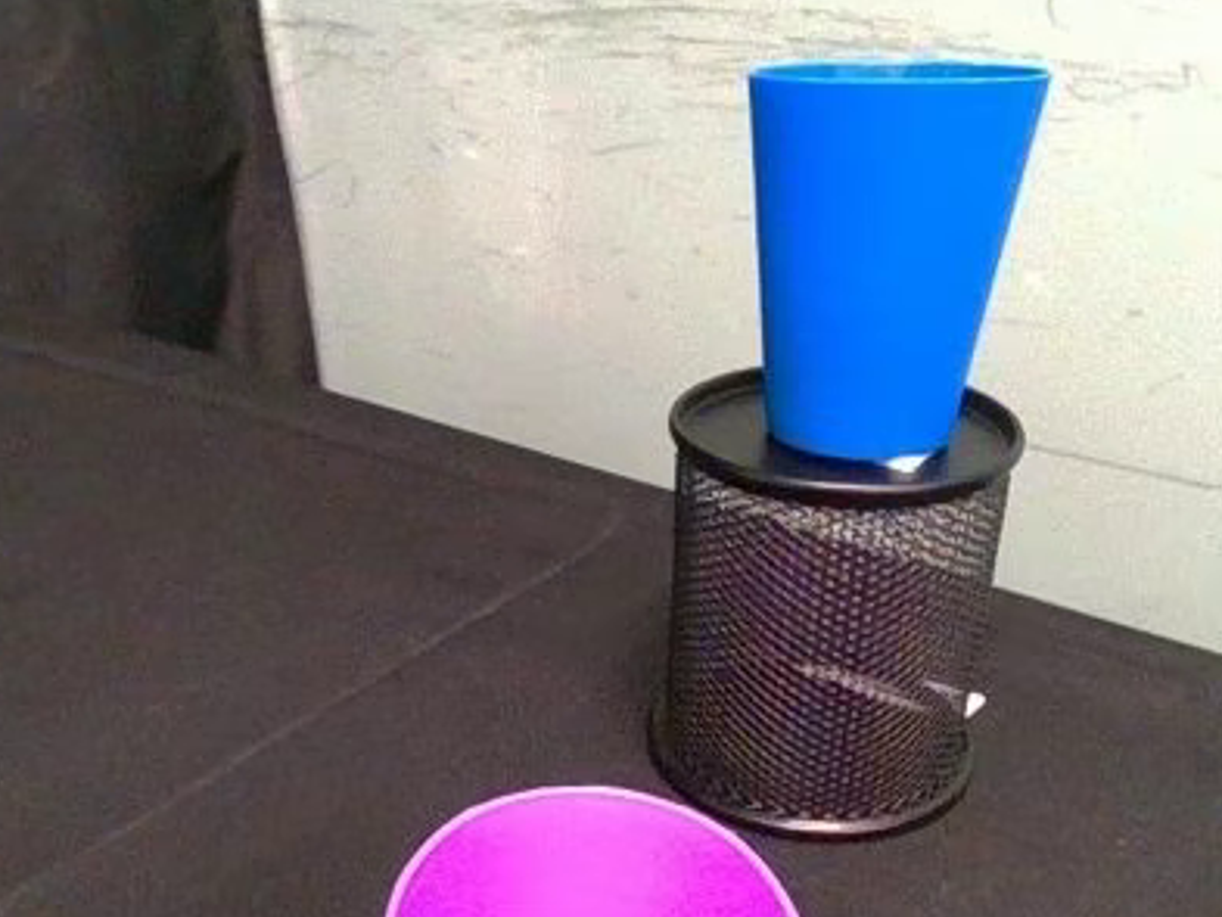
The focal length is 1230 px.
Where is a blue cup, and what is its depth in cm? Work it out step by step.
Pixel: (890, 253)
Opposite edges: (760, 265), (999, 265)
Size in pixels = 999 - 760 = 239 px
Real size ≈ 5.1 cm
Depth = focal length · real size / size in pixels = 1230 · 5.1 / 239 = 26.2 cm
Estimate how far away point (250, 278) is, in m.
1.02
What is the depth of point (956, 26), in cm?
61.7
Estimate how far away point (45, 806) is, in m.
0.33
